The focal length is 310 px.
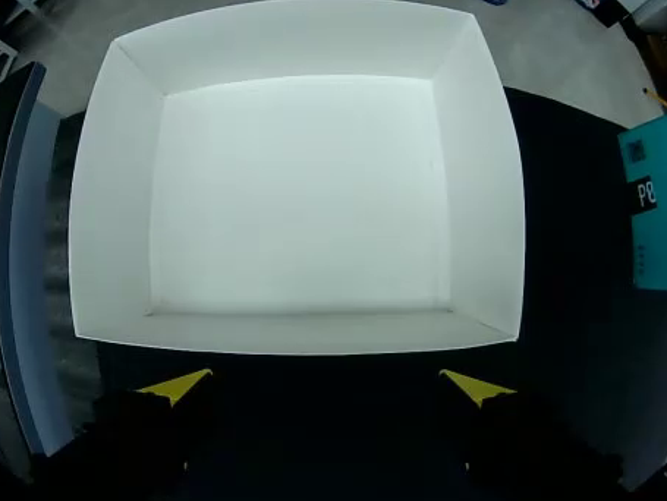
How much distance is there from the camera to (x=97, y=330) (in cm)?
21.9

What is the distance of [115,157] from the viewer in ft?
0.846

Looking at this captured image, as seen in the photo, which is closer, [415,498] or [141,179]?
[141,179]

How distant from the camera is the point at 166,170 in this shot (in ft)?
1.122

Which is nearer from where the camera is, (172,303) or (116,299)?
(116,299)

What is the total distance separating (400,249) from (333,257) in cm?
7.7

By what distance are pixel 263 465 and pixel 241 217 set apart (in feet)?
1.072

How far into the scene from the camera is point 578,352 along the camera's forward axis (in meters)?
0.352

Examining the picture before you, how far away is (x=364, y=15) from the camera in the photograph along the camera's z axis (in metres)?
0.241

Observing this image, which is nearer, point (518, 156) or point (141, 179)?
point (518, 156)

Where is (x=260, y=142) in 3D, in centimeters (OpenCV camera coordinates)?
(-8.7, -12.9, 34.7)

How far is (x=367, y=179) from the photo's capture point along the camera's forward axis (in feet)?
1.144

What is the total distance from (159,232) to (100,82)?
0.197 metres

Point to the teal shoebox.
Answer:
[663,230]

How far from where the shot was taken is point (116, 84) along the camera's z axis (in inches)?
9.28

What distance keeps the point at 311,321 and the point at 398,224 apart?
5.73 inches

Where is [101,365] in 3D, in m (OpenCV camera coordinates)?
(-0.337, 0.165, 0.334)

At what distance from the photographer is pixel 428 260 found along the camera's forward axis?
13.70 inches

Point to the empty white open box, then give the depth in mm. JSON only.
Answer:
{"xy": [118, 194], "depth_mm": 269}
